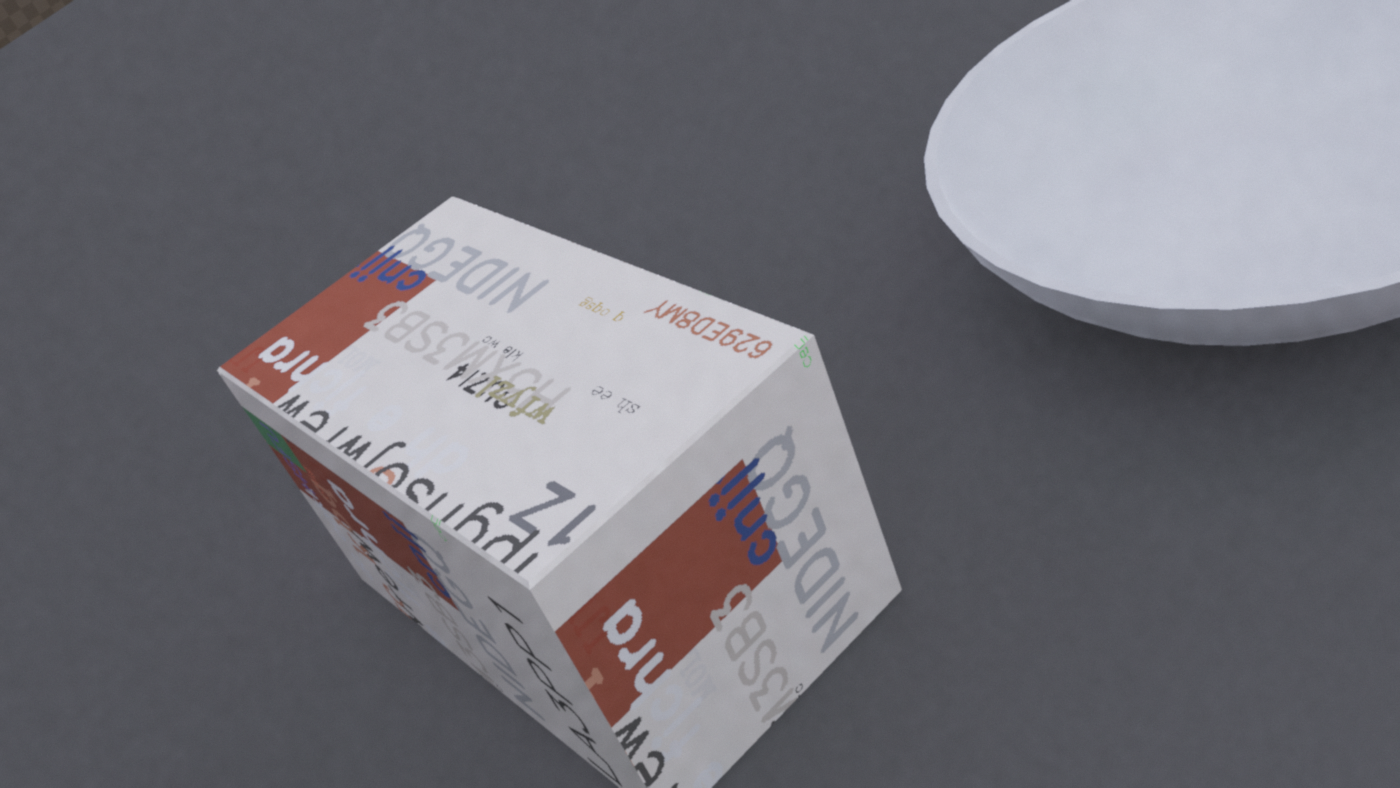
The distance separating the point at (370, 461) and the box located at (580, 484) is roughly 5 cm.
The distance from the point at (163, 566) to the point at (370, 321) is 13 cm.
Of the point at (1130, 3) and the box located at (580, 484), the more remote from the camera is the point at (1130, 3).
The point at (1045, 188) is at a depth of 37 cm.
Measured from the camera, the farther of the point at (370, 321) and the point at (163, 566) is the point at (163, 566).
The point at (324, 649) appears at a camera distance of 35 cm.
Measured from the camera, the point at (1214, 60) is 39 cm away.
